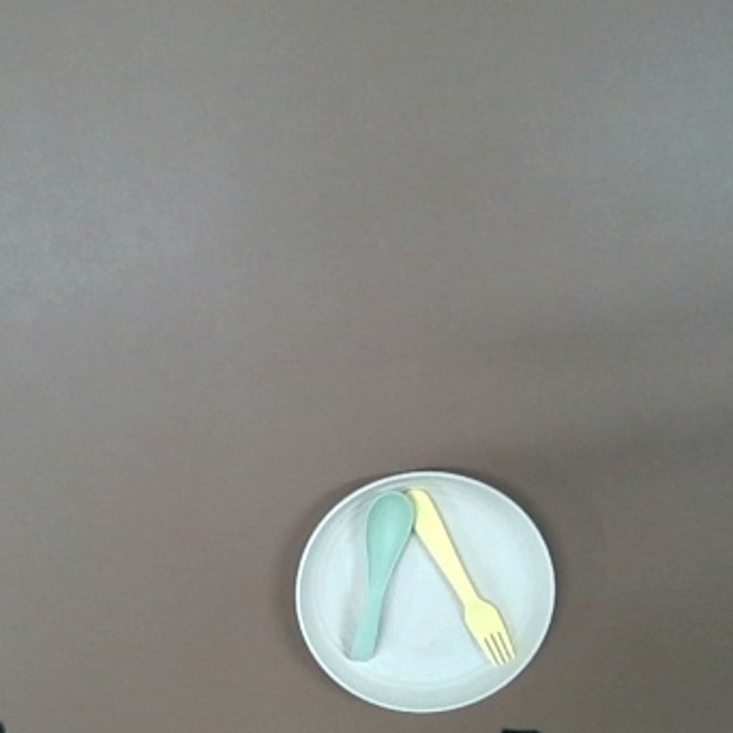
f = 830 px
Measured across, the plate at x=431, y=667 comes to 20.1 cm.
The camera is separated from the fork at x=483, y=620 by 66.0 cm.
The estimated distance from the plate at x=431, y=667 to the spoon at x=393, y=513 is 13.7 cm.
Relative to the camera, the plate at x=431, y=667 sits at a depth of 67.5 cm.
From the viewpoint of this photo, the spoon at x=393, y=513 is 63.9 cm away.
